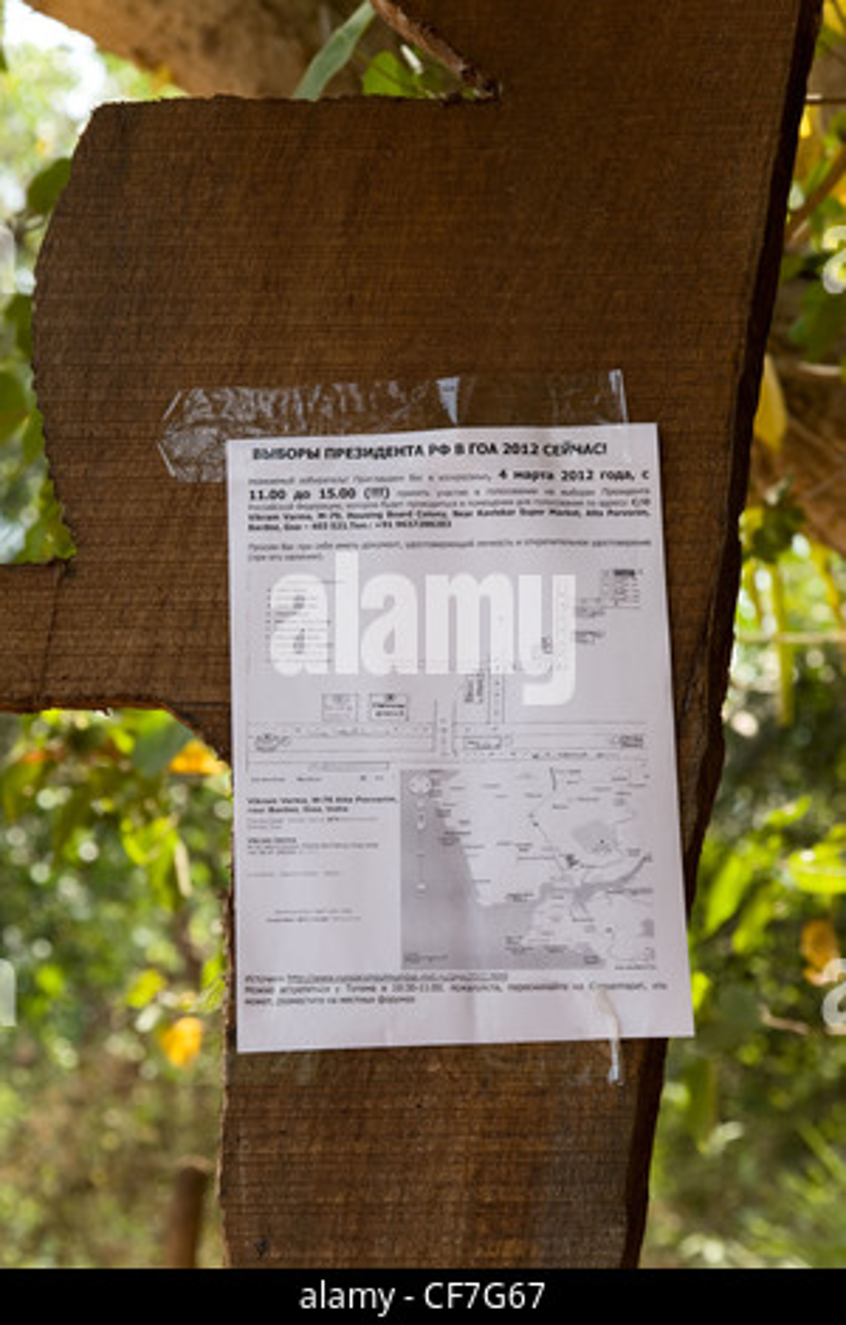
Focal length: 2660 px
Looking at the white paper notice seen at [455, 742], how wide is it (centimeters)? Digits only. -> 21
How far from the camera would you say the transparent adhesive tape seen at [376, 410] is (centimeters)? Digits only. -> 130
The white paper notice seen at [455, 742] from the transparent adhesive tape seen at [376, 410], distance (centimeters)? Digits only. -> 17
